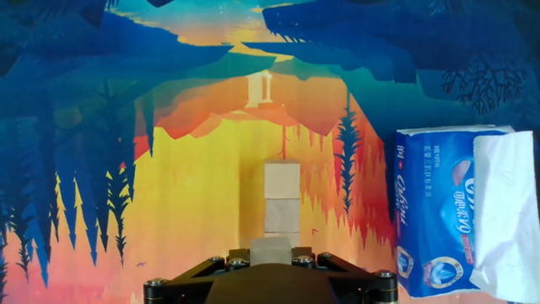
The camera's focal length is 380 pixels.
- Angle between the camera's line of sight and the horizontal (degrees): 82
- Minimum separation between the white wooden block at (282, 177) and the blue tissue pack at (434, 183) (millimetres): 86
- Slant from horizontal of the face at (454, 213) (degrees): 8
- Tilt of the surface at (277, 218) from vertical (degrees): 87
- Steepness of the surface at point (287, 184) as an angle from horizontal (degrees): 3
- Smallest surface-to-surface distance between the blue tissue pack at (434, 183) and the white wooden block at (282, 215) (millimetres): 86
